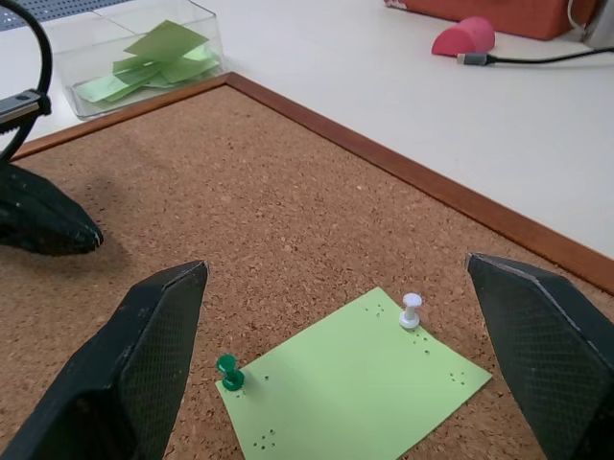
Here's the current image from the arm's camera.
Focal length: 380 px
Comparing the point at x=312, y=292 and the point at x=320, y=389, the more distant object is the point at x=312, y=292.
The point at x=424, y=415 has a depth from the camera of 122 mm.
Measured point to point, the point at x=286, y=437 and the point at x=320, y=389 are 19 mm apart.
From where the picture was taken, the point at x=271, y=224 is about 196 mm away.
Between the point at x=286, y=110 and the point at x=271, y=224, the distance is 123 mm.
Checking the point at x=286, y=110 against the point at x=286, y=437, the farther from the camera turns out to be the point at x=286, y=110.
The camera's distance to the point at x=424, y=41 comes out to 417 mm.
